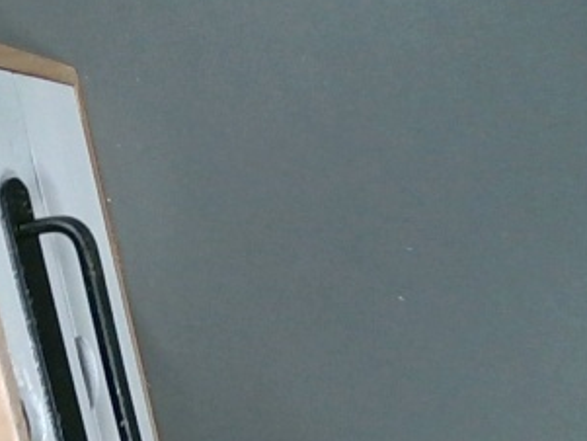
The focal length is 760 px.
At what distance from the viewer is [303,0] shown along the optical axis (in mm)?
480

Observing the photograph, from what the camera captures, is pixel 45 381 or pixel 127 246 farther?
pixel 127 246

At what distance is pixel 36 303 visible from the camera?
0.332m

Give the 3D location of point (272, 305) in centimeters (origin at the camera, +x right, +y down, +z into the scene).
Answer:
(-1.5, 5.6, 49.8)

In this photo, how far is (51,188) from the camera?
1.291ft

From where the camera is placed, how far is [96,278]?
333 mm

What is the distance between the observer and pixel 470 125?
48.6cm

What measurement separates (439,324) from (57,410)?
26.0 centimetres

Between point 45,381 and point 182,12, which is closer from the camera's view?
point 45,381

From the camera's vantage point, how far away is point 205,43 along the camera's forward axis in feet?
1.586

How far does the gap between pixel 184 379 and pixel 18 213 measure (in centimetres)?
21.4

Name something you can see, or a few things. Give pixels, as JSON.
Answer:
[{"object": "handle", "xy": [108, 387]}]

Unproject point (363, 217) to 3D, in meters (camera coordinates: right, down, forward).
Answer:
(0.043, -0.001, 0.492)

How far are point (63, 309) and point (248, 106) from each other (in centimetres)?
19.1

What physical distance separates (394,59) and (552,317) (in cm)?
18.7

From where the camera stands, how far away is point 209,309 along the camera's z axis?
1.639 ft

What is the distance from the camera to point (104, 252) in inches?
18.38
